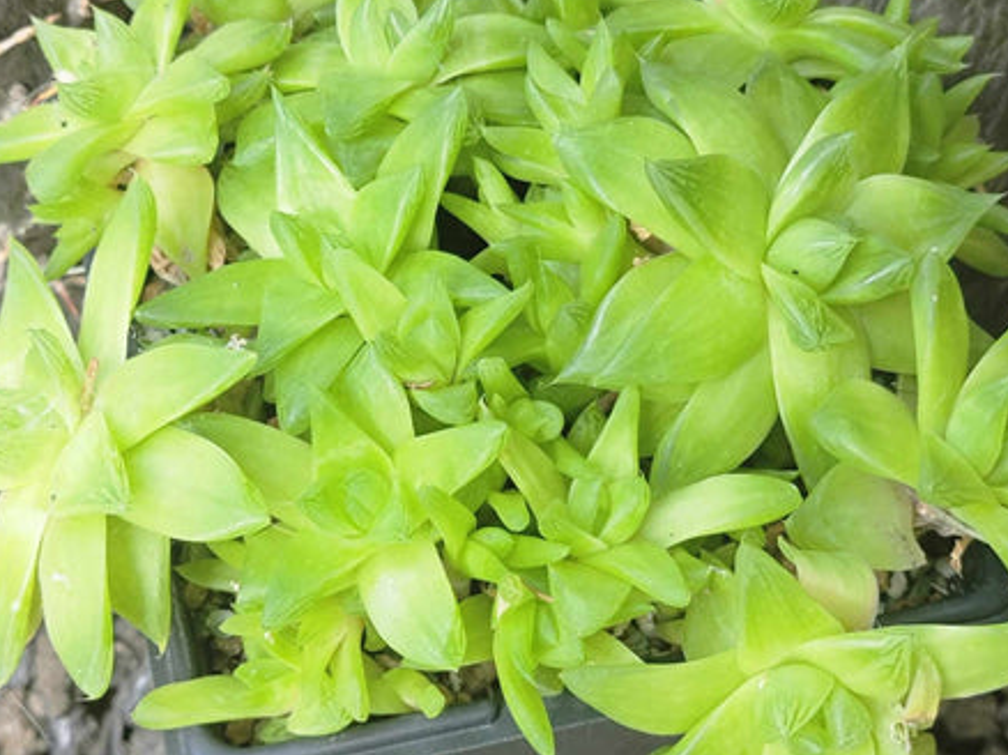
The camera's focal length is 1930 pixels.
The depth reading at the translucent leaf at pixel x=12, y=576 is 224 mm.
